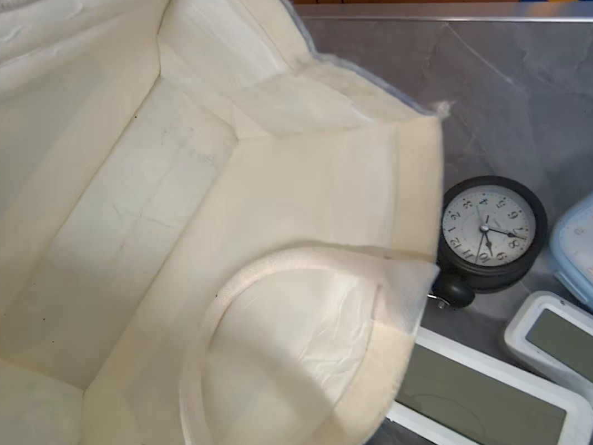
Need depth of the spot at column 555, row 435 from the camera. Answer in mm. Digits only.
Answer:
257
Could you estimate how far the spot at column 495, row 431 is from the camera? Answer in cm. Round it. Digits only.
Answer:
27
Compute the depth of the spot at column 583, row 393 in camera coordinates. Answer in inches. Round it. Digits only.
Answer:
11
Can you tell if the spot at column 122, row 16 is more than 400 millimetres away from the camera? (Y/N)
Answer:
N
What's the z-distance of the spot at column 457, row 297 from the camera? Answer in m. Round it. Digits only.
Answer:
0.32
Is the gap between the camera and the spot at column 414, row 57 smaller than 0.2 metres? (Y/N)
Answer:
N
